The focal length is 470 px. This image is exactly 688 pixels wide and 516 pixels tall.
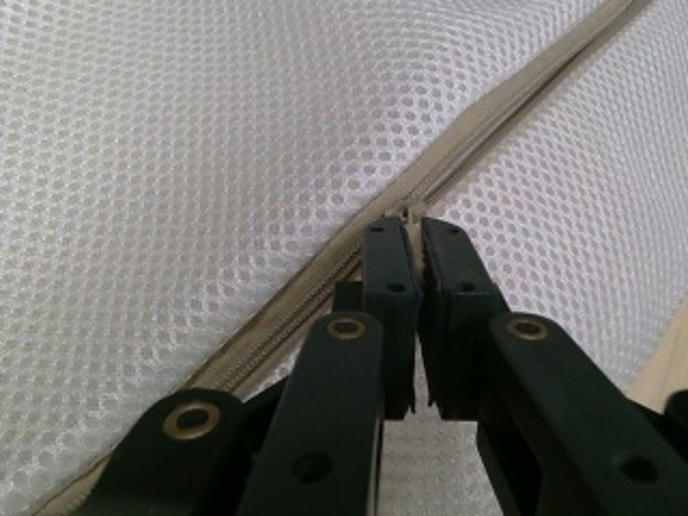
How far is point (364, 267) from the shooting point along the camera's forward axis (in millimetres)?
88

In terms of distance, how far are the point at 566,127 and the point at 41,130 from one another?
0.502 ft

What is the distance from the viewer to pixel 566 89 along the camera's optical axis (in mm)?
151

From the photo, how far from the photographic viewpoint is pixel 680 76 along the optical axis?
7.13 inches

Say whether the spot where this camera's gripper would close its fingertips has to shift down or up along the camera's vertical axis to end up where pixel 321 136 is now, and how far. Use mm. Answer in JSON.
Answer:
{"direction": "up", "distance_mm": 34}

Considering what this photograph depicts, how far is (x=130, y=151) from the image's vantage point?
0.134 meters

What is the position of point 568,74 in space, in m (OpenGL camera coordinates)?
(0.078, 0.064, -0.155)

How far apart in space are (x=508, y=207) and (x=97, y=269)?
104 millimetres

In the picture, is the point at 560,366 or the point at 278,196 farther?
the point at 278,196

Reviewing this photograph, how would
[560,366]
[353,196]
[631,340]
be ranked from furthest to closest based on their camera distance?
[631,340] → [353,196] → [560,366]

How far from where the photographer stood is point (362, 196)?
11.0 cm

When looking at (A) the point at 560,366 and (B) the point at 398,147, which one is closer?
(A) the point at 560,366

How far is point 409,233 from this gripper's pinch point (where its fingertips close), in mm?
11

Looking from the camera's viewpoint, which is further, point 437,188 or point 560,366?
point 437,188

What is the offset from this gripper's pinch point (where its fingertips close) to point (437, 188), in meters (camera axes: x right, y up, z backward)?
(0.006, 0.020, -0.010)

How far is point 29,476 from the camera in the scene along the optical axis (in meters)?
0.099

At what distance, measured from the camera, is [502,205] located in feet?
0.400

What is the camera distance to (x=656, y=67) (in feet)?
0.576

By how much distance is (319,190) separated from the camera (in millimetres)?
112

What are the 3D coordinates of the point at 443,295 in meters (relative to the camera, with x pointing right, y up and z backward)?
(0.017, -0.006, -0.078)

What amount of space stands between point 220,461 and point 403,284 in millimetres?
41

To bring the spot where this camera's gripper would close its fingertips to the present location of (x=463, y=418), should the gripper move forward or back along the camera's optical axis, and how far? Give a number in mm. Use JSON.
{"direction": "back", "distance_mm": 29}

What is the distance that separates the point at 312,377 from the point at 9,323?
8.1 cm

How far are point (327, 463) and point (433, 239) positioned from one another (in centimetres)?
5.5

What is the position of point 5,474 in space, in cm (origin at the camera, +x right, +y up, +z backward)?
(-6.8, -4.4, -9.9)

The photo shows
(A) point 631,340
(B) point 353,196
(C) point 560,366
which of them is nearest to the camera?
(C) point 560,366

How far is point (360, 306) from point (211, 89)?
3.64 inches
